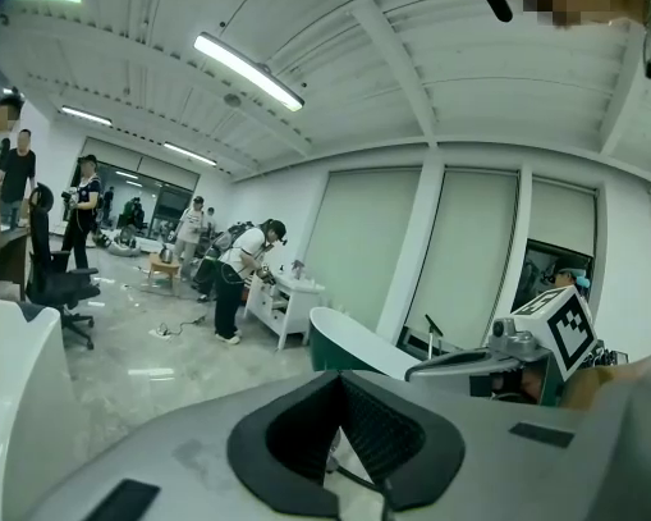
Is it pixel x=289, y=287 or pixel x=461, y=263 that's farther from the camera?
pixel x=289, y=287
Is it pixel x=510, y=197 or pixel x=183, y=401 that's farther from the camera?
pixel x=510, y=197
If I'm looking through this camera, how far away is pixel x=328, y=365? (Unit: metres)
1.3 m
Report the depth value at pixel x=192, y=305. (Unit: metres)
2.4 m
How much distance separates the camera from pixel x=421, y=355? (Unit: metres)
1.7 m
